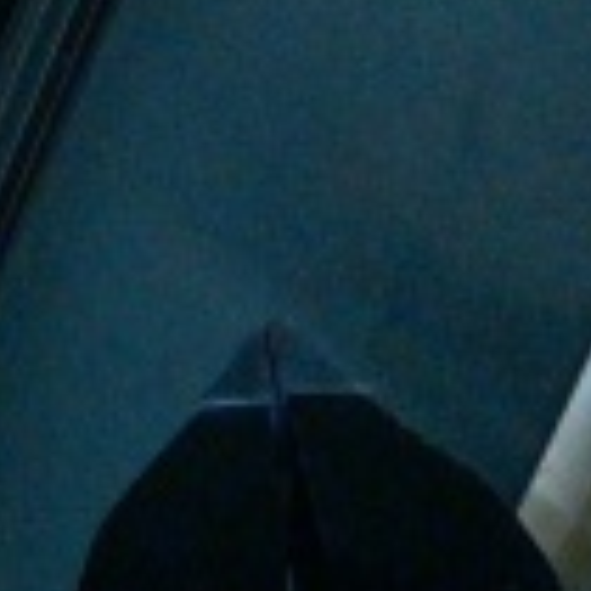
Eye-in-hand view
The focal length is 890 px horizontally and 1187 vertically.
Q1. So how far away from us is the spot at pixel x=36, y=430 in this picture? Tell me briefly.
A1. Close to 11.7 inches.

Q2. Estimate how far from the lens the spot at pixel x=363, y=244 is. Tell me briefly.
A2. Looks like 11.3 inches.

Q3. Based on this photo, what's the distance between the spot at pixel x=284, y=289 and the spot at pixel x=469, y=25? Tell me briefly.
A3. Close to 3.4 inches.

Q4. What's the depth of the spot at pixel x=357, y=334 in this frame? Tell me briefly.
A4. I'd say 11.3 inches.

